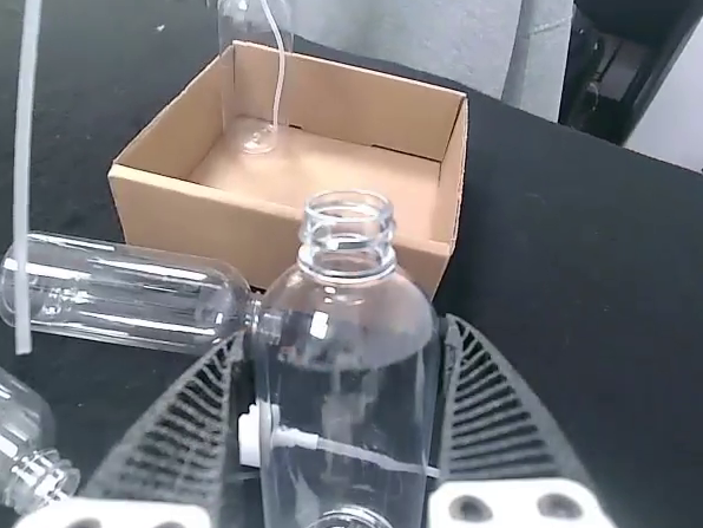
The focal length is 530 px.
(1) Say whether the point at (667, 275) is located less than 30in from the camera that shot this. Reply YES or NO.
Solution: YES
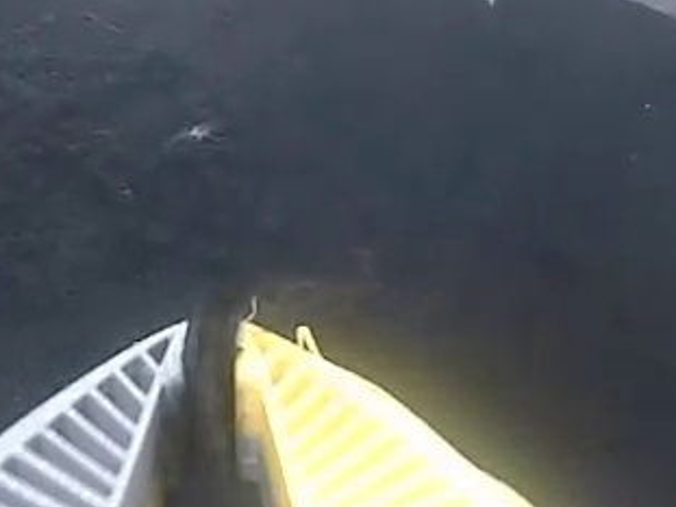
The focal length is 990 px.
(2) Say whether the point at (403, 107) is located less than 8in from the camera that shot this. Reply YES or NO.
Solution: NO
